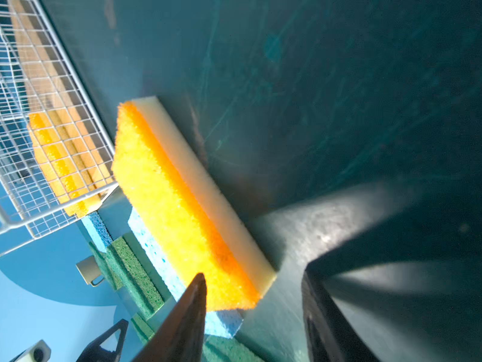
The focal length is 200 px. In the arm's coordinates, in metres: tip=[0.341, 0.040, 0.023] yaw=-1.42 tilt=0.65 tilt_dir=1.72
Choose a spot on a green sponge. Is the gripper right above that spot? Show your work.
Green sponge: at (123, 261)
Where the gripper would land: (250, 286)
Error right in the image ≈ -0.239 m
Error up in the image ≈ -0.160 m (measured parallel to the ground, though from here the point appears above the landing spot)
Image right, in the arm's axes = (cos(yaw), sin(yaw)) = (cos(-1.42), sin(-1.42)) = (0.150, -0.989)
Image up, in the arm's axes = (-sin(yaw), cos(yaw)) = (0.989, 0.150)
Move = error right * image right + error up * image up = -0.239 * (0.150, -0.989) + (-0.160) * (0.989, 0.150) = (-0.194, 0.212) m
Goal = tip + move = (0.341, 0.040) + (-0.194, 0.212) = (0.147, 0.252) m
Distance to move = sqrt((-0.194)^2 + 0.212^2) = 0.287 m
Lined up (within 0.02 m)? 0.287 >= 0.02, so no
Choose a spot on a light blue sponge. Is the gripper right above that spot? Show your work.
Light blue sponge: at (223, 322)
Where the gripper would land: (250, 286)
Error right in the image ≈ -0.027 m
Error up in the image ≈ -0.066 m
Image right, in the arm's axes = (cos(yaw), sin(yaw)) = (cos(-1.42), sin(-1.42)) = (0.150, -0.989)
Image up, in the arm's axes = (-sin(yaw), cos(yaw)) = (0.989, 0.150)
Move = error right * image right + error up * image up = -0.027 * (0.150, -0.989) + (-0.066) * (0.989, 0.150) = (-0.069, 0.017) m
Goal = tip + move = (0.341, 0.040) + (-0.069, 0.017) = (0.272, 0.057) m
Distance to move = sqrt((-0.069)^2 + 0.017^2) = 0.071 m
Lined up (within 0.02 m)? 0.071 >= 0.02, so no
